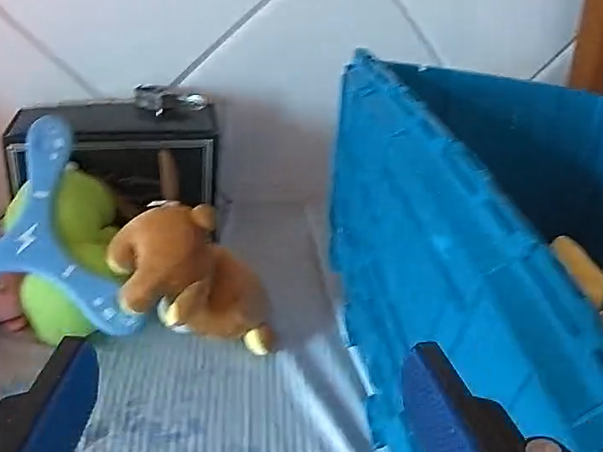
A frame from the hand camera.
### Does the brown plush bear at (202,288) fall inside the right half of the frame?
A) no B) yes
A)

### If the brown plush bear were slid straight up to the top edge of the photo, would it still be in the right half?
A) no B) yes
A)

